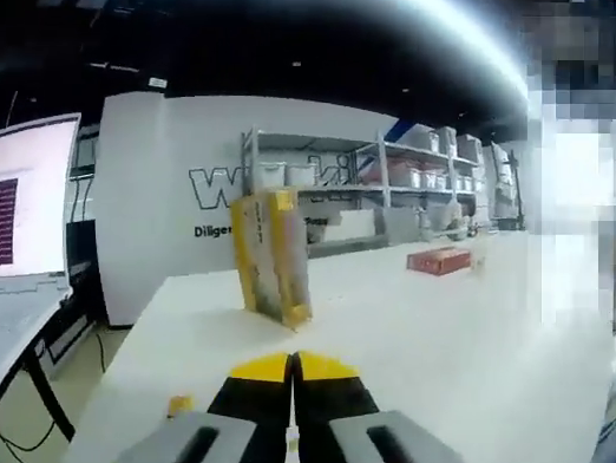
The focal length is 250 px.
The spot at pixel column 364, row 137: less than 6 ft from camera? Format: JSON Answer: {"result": false}
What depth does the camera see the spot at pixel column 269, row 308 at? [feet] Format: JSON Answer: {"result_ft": 1.5}
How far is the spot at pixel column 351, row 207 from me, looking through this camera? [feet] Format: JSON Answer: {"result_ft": 11.0}
